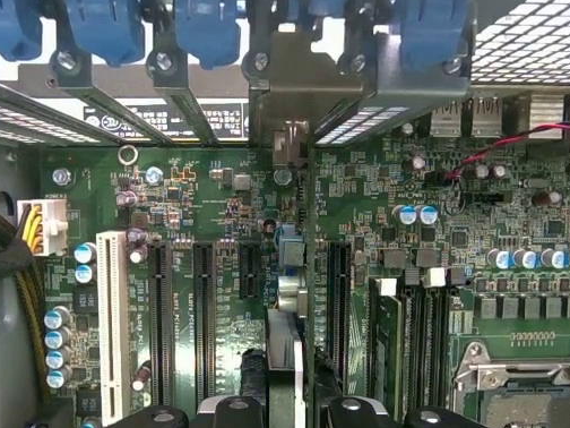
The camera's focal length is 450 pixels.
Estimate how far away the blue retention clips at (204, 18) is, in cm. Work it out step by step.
Physical size ≈ 1.1 cm
Edges: (174, 20), (235, 18)
Size in the image = √((235 − 174)² + (20 − 18)²) = 61 px
Depth = focal length × physical size / size in the image = 450 × 1.1 / 61 = 8.1 cm
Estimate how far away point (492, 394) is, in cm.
21.2
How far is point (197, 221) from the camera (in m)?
0.20
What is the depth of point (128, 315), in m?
0.20
